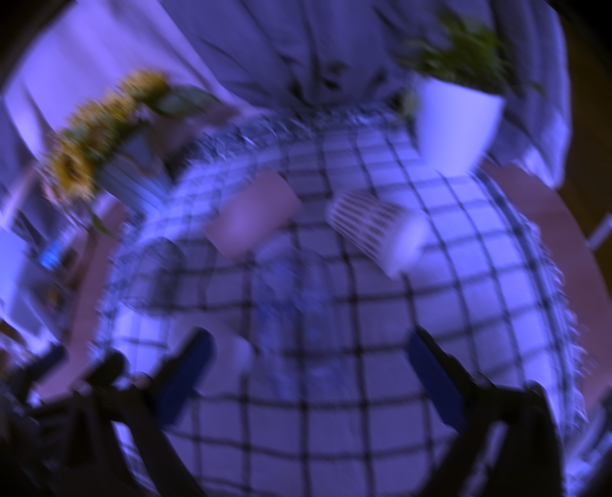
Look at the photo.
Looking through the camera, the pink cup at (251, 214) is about 254 mm away.
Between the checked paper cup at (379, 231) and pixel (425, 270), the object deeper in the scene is pixel (425, 270).
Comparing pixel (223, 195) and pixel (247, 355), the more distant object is pixel (223, 195).
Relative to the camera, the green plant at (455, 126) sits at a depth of 231 mm.
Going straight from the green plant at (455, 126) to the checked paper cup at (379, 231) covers 204 mm.
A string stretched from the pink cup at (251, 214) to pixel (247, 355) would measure 151 mm.
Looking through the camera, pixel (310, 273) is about 193 mm away.
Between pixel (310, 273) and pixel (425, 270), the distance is 138 mm.
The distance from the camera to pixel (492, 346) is 180 mm.
